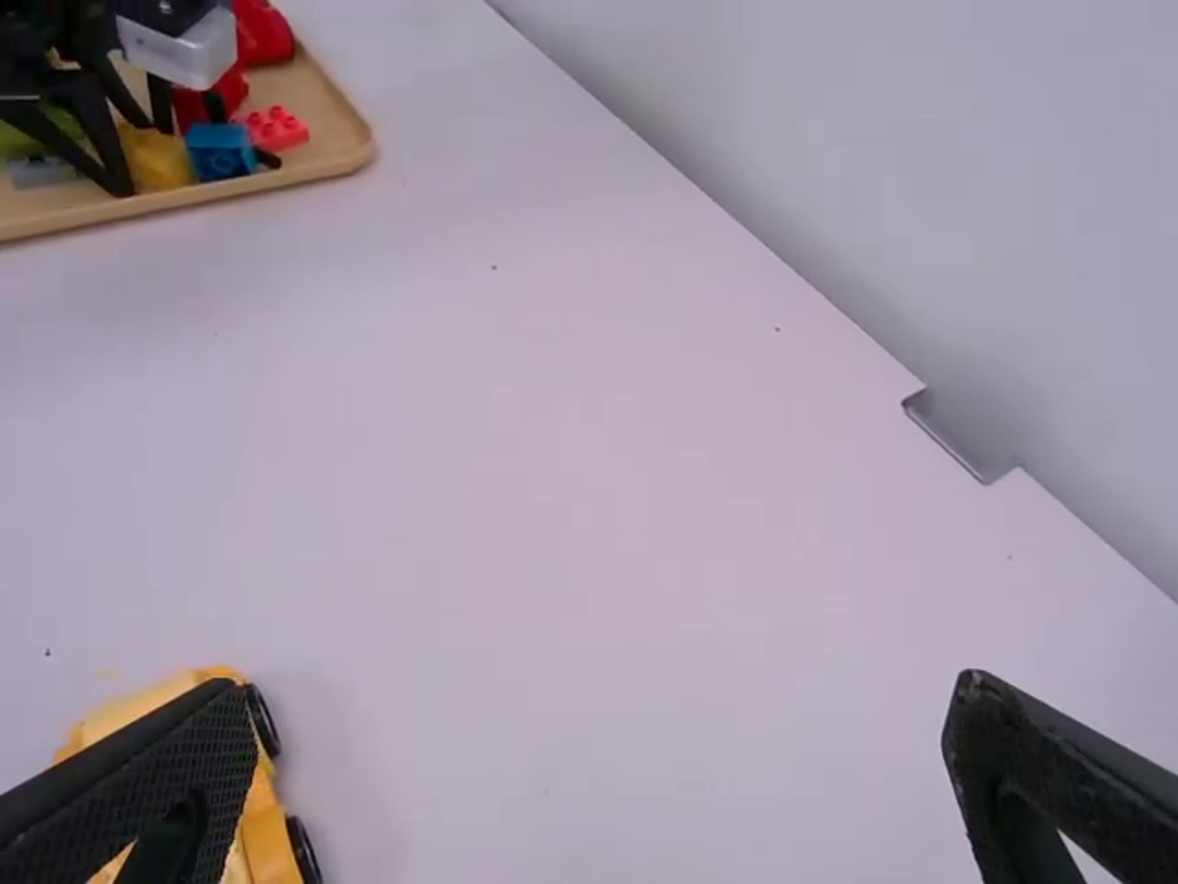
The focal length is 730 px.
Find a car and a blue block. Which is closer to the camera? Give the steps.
Car: pixel (271, 851), depth ≈ 20.8 cm
Blue block: pixel (223, 151), depth ≈ 42.0 cm
Compare the depths: 20.8 < 42.0
Closer: car
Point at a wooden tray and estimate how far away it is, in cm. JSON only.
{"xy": [341, 146], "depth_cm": 48.3}
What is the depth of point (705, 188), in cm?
55.1
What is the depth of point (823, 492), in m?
0.36
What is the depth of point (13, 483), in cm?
30.4
